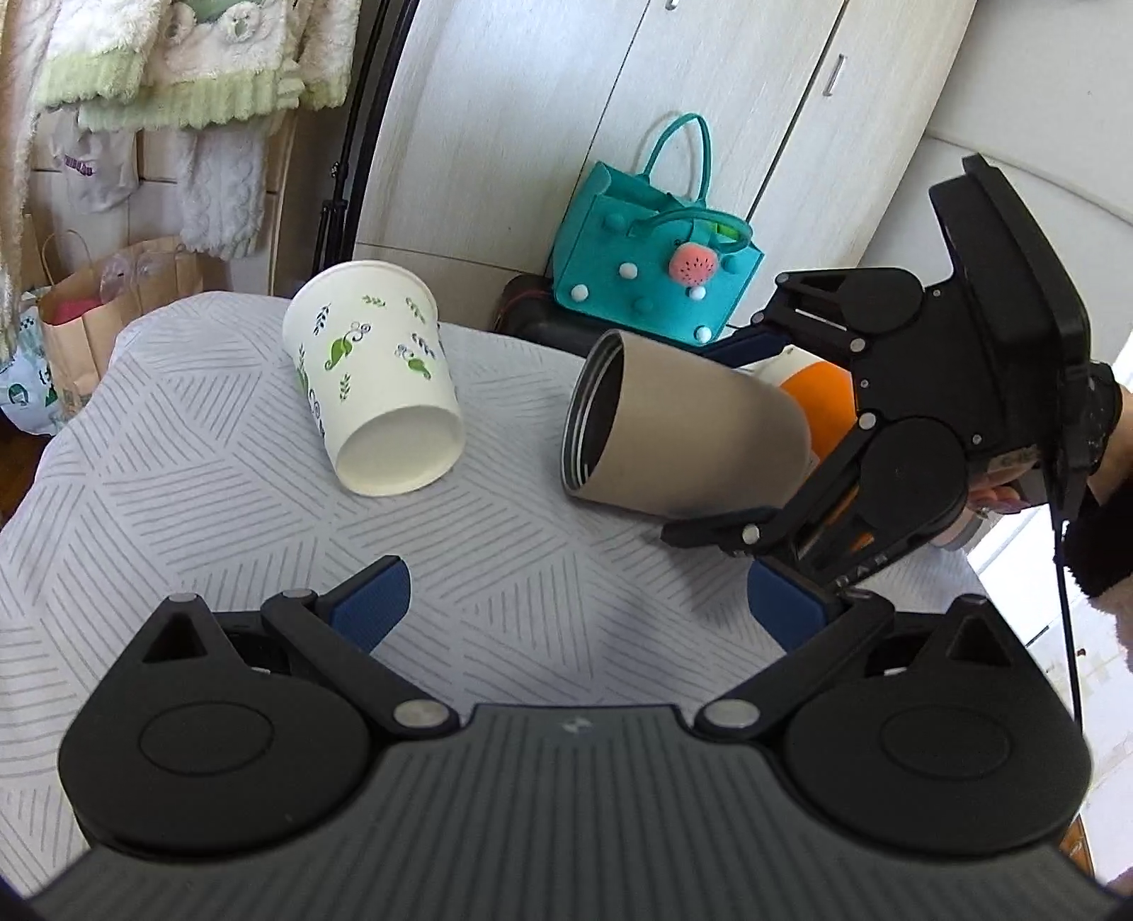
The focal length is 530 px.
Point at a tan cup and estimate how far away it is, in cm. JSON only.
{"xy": [680, 433], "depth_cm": 20.7}
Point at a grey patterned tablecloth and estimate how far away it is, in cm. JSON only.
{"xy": [213, 496], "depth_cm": 16.6}
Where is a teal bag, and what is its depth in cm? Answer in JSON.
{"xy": [652, 263], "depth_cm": 74.7}
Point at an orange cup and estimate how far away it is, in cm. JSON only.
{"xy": [822, 404], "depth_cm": 28.9}
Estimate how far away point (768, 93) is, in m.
0.770
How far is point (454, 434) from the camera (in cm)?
19.9
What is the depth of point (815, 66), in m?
0.736
